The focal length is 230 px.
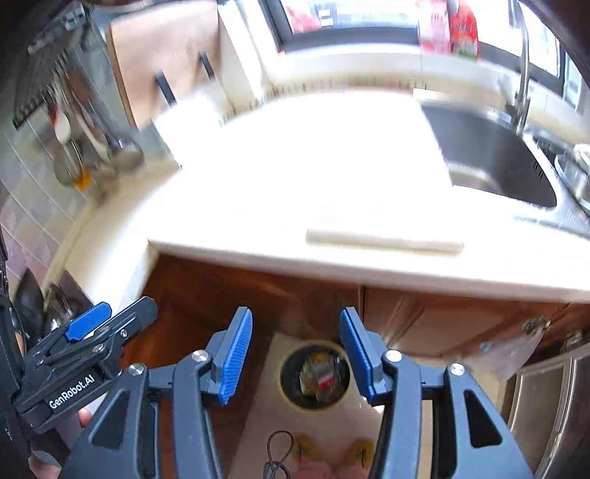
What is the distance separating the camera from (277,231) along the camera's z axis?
26.8 centimetres

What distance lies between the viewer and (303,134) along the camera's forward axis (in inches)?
14.92

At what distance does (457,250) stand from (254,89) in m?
0.612

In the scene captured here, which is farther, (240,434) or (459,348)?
(240,434)

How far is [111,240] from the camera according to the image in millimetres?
401

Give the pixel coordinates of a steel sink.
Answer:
[494, 158]

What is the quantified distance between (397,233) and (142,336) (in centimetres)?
45.9

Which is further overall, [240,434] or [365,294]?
[240,434]

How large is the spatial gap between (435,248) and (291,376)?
0.730 metres

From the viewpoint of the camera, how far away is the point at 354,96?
42.1 cm

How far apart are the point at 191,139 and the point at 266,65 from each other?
1.080 feet

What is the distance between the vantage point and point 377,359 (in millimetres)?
76

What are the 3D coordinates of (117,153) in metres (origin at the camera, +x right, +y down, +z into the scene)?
(-0.439, -0.245, 0.393)

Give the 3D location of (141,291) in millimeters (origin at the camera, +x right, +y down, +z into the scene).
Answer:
(-273, 69, 333)

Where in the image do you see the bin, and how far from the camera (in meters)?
(315,374), 0.775 meters

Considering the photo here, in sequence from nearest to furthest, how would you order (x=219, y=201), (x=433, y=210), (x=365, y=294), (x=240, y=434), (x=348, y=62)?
(x=433, y=210) → (x=365, y=294) → (x=219, y=201) → (x=348, y=62) → (x=240, y=434)

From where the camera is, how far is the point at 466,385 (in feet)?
0.176

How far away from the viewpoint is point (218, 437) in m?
0.573

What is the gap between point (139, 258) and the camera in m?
0.327
